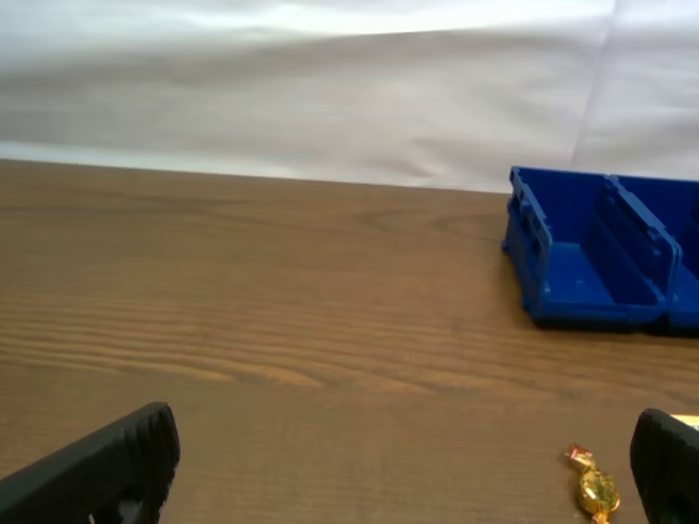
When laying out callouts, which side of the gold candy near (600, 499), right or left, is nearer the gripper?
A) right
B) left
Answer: B)
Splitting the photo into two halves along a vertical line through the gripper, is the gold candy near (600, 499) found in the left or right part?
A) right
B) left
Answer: A)
